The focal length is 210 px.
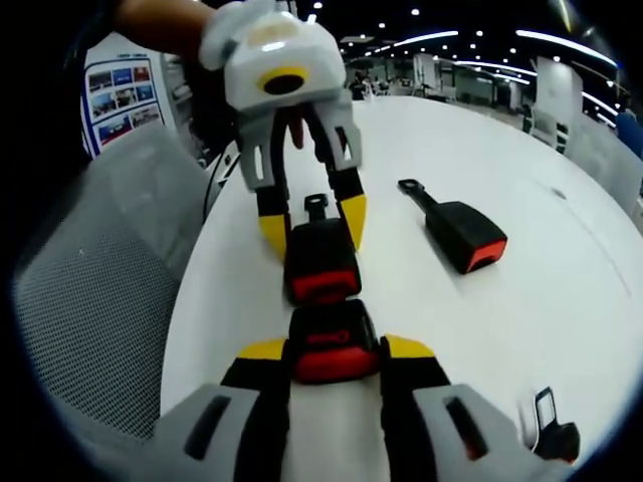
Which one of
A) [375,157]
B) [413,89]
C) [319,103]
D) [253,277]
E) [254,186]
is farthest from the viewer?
[413,89]

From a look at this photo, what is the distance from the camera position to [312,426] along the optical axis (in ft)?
0.29

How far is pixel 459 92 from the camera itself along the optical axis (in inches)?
137.65

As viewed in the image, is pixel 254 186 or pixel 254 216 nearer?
pixel 254 186

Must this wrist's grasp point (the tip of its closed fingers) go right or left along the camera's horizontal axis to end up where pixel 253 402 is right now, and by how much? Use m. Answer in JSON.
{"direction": "left", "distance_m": 0.028}

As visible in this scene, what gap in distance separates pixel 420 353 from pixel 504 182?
1.094 feet

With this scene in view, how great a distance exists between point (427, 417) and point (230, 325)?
0.15 meters

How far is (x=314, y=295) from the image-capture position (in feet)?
0.47

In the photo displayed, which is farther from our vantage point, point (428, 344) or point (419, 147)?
point (419, 147)

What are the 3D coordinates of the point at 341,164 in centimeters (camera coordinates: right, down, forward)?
(0.9, -6.2, 15.2)

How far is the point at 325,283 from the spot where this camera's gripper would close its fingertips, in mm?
40

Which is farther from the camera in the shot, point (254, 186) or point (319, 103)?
point (254, 186)

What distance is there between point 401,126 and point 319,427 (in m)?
0.64

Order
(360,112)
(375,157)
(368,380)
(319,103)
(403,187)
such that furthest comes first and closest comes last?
(360,112)
(375,157)
(403,187)
(319,103)
(368,380)

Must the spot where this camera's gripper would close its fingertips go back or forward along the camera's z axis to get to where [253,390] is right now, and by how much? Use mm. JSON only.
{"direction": "back", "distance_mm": 66}

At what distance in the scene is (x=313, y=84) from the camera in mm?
98

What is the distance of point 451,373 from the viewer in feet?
0.32

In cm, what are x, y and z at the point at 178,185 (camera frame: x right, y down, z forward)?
(-22.8, -9.3, 25.4)

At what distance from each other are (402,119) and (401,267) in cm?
60.7

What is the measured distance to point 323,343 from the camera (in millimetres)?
106

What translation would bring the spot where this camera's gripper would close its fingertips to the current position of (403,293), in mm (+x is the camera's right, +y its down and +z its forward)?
(51, -27, 21)

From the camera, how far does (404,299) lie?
0.470 ft

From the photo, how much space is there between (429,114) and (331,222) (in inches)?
30.34

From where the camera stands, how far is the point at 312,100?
0.420ft

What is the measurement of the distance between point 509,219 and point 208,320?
1.091 ft

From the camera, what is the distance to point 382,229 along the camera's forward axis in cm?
20.0

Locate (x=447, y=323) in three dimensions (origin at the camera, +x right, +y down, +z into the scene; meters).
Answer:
(0.082, 0.053, 0.123)
